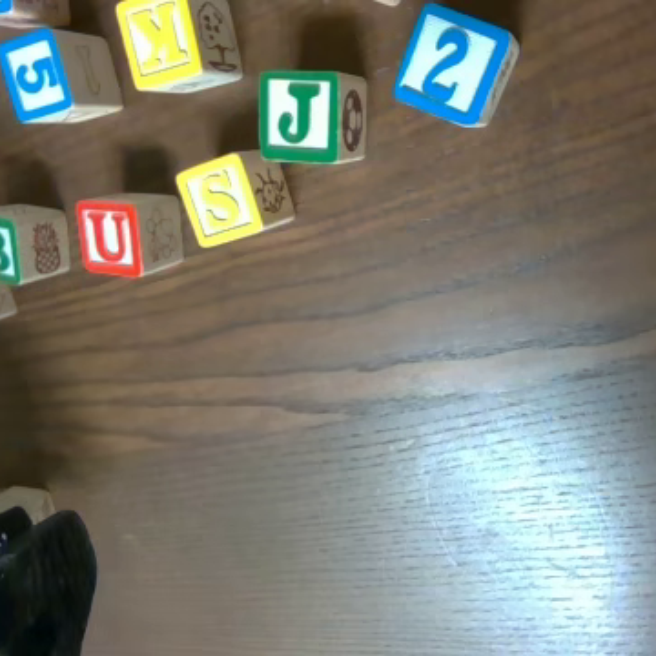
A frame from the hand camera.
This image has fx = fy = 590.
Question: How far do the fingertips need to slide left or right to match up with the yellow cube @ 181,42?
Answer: left by 6.8 centimeters

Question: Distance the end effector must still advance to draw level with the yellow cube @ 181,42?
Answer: 15.8 centimeters

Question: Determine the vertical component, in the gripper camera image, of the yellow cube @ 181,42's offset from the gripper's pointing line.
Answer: up by 7.6 centimeters

